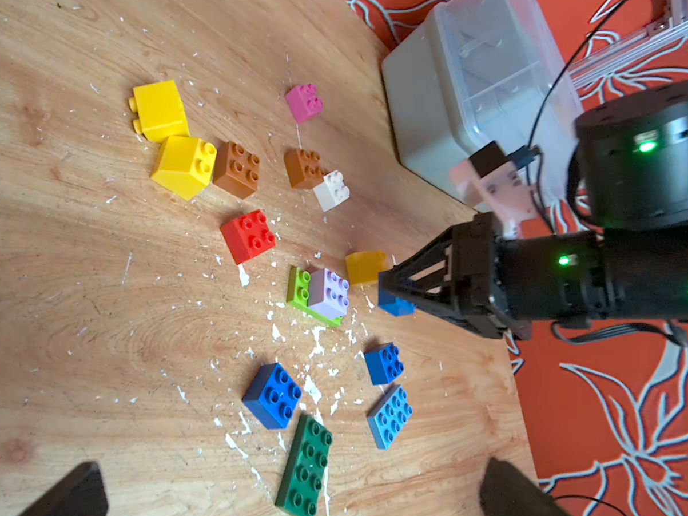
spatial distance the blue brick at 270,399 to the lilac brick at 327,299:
4.0 inches.
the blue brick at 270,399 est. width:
1.4 inches.
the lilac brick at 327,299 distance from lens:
13.2 inches.
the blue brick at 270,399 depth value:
10.6 inches.
